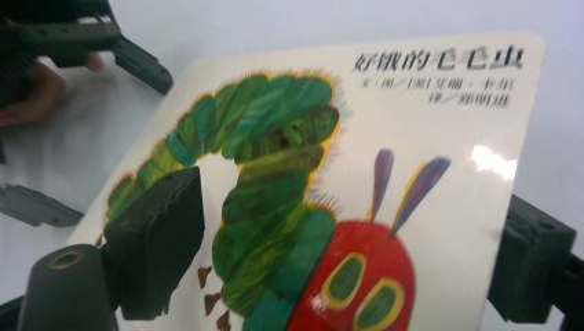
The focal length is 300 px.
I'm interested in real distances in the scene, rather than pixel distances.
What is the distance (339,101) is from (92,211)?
5.80 inches

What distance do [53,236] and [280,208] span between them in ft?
0.56

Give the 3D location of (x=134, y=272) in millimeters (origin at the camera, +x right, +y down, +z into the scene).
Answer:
(-33, 23, 63)

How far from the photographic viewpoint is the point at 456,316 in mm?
62

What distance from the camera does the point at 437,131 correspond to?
8.2 centimetres

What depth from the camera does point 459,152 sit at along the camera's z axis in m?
0.08

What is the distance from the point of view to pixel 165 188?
3.09 inches

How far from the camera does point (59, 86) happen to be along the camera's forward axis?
0.749 ft

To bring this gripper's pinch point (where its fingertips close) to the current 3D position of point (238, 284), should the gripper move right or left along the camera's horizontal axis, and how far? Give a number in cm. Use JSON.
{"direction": "left", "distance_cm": 2.4}

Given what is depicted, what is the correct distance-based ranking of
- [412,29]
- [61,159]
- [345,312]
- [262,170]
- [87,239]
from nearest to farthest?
[345,312] < [262,170] < [87,239] < [412,29] < [61,159]

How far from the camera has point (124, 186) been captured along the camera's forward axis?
0.529 ft

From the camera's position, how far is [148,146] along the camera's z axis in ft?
0.55

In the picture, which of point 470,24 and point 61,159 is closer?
point 470,24

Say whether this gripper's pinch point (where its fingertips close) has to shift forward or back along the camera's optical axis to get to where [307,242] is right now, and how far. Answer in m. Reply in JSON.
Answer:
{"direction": "back", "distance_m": 0.029}

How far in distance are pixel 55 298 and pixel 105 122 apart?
0.630 ft

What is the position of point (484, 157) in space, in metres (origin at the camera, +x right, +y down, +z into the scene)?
(0.048, -0.002, 0.075)

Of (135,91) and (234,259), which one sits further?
(135,91)

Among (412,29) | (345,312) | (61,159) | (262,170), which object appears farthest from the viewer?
(61,159)

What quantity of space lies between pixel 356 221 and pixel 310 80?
6.3 cm

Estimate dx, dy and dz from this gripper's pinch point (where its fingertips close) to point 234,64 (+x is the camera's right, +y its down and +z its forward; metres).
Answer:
(-0.041, -0.063, 0.056)

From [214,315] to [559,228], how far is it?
0.289 ft

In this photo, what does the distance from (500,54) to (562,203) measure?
0.07m

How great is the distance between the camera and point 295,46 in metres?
0.20

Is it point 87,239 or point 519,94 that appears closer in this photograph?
point 519,94

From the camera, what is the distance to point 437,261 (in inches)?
2.67

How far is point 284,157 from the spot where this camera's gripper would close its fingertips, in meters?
0.02

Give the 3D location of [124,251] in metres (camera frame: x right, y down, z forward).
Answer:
(-0.035, 0.018, 0.062)
